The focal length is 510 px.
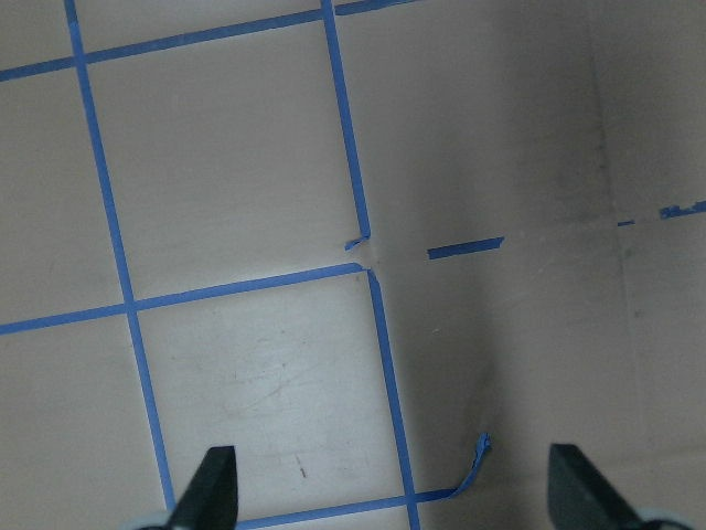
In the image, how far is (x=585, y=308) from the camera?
49.7 centimetres

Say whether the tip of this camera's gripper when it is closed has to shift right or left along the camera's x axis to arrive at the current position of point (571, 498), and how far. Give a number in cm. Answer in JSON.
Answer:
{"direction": "right", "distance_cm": 4.3}

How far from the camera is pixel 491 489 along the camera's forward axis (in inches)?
20.16

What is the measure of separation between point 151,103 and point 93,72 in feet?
0.210

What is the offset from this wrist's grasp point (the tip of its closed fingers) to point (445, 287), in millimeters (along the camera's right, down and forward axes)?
(74, -36, 338)

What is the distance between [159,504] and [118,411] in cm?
10.4

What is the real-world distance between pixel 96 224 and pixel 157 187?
7.1 cm

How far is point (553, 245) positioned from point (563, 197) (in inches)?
1.86

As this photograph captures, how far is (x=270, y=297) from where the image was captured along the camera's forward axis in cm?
50.4

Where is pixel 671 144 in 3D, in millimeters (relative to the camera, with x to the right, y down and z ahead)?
(298, -114, 483)

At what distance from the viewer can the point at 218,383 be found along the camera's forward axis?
511mm

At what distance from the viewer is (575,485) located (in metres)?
0.127

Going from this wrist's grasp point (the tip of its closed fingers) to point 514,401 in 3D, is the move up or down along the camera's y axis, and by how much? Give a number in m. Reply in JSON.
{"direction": "down", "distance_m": 0.077}

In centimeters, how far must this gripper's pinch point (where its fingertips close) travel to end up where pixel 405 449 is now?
37.5

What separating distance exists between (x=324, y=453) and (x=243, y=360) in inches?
4.90

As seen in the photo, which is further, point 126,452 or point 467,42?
point 126,452

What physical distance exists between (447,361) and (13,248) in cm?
44.5

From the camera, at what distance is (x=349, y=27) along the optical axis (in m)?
0.483

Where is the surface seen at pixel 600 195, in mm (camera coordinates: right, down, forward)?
(233, -65, 488)

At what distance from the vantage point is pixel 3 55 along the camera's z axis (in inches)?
19.37

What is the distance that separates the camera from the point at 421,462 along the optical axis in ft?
1.679

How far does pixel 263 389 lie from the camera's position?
0.511m

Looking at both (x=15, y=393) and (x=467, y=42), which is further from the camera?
(x=15, y=393)

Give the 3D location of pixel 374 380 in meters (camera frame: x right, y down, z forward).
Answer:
(0.017, 0.115, 0.507)
